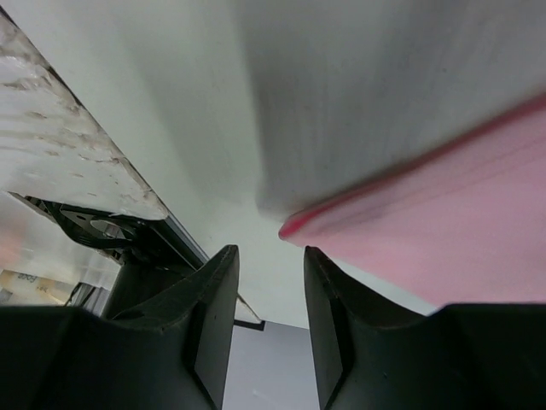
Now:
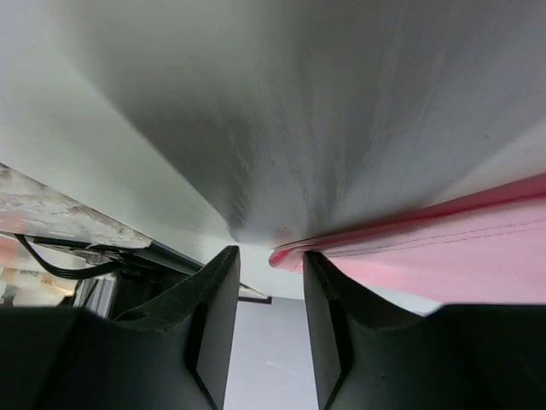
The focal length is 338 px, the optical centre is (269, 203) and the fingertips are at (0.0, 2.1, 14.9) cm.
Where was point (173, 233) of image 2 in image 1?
[191, 202]
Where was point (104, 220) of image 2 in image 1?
[136, 178]
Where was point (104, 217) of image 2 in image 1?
[137, 175]
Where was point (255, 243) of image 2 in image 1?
[268, 211]
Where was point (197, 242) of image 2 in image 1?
[211, 214]
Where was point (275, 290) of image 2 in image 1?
[270, 313]
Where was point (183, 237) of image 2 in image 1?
[199, 207]
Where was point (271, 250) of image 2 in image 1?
[281, 222]
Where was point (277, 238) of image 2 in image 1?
[288, 205]
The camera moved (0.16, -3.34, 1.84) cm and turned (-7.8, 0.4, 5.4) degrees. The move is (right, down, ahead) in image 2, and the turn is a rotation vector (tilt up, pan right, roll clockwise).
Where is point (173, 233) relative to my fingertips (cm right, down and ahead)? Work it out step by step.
Same point in image 1: (191, 202)
Lens distortion: small
Corrected for the turn = (191, 202) rotated by (7.8, -0.4, -5.4) degrees = (186, 163)
Shift in y = 163 - 233 = -70 px
Pixels from centre = 163 - 203 = -40 px
Depth = (focal length * move down - pixels from centre * move ahead) / shift = (338 * (-3.34) - (-40) * 1.84) / (-70) = (-1128.92 - (-73.6)) / (-70) = -1055.32 / (-70) = 15.1 cm
Right of the camera = (x - centre x) * depth / focal length = (173 - 269) * 15.1 / 338 = -4.3 cm
Down from the camera = (y - centre y) * depth / focal length = (233 - 203) * 15.1 / 338 = 1.3 cm
Offset = (right, down, depth) - fingertips = (-4.3, 1.3, 15.1) - (0.0, 2.1, 14.9) = (-4.3, -0.8, 0.2) cm
Is that point where the fingertips would close? maybe
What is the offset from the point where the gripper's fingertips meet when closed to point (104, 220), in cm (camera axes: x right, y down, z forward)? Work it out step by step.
Same point in image 1: (136, 178)
Lens distortion: small
Corrected for the turn = (136, 178) rotated by (7.8, -0.4, -5.4) degrees = (127, 144)
Shift in y = 144 - 220 = -76 px
Pixels from centre = 144 - 203 = -59 px
Depth = (focal length * move down - pixels from centre * move ahead) / shift = (338 * (-3.34) - (-59) * 1.84) / (-76) = (-1128.92 - (-108.56)) / (-76) = -1020.36 / (-76) = 13.4 cm
Right of the camera = (x - centre x) * depth / focal length = (104 - 269) * 13.4 / 338 = -6.5 cm
Down from the camera = (y - centre y) * depth / focal length = (220 - 203) * 13.4 / 338 = 0.7 cm
Offset = (right, down, depth) - fingertips = (-6.5, 0.7, 13.4) - (0.0, 2.1, 14.9) = (-6.5, -1.4, -1.5) cm
Is that point where the fingertips would close? no
